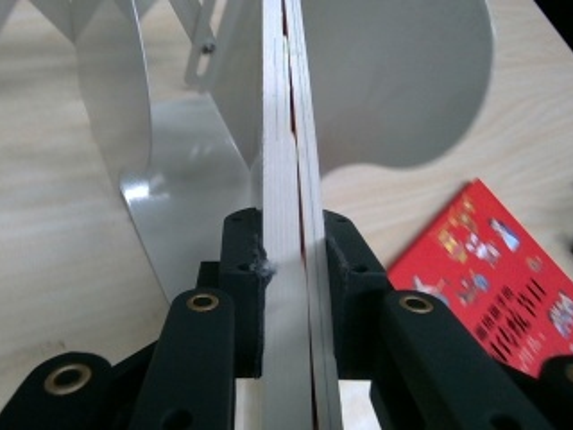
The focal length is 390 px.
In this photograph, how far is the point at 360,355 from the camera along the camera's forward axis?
0.081m

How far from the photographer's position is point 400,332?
0.066 meters

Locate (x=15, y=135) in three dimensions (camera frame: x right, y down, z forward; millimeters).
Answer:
(-160, -47, 213)

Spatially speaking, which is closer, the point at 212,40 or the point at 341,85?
the point at 341,85

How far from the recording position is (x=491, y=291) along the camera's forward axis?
295 mm

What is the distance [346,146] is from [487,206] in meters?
0.207

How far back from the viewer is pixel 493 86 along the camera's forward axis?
43.2 centimetres

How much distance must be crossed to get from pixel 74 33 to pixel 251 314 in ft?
0.575

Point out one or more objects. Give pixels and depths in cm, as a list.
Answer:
- curved rack divider [400,81]: 14.8 cm

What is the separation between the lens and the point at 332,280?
0.282ft

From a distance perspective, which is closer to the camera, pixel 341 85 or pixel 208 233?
pixel 341 85

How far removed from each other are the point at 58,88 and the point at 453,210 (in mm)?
297

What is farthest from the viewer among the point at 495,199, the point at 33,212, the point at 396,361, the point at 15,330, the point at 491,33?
the point at 495,199

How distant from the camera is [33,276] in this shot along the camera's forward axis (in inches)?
7.47

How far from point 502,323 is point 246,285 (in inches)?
10.62

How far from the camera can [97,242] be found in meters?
0.209

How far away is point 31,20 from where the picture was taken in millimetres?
245

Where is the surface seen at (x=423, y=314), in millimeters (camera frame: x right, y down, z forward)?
(24, 18, 71)
